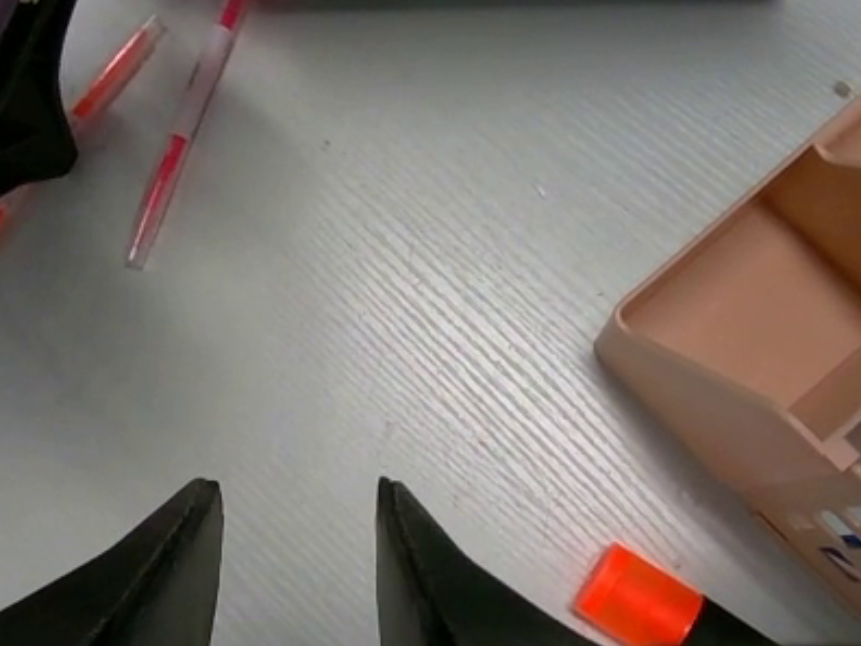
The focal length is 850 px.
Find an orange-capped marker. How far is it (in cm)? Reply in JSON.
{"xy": [629, 599], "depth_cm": 27.1}
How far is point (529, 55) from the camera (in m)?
0.322
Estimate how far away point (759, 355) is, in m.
0.289
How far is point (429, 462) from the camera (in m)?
0.302
